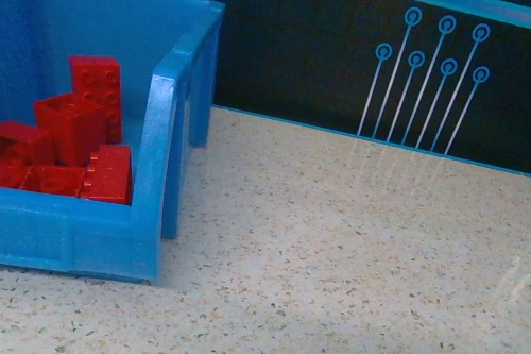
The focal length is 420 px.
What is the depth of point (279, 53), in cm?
45.7
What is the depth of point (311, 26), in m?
0.439
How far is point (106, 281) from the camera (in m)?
0.228
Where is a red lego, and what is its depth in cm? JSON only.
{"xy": [75, 119], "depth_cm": 27.8}
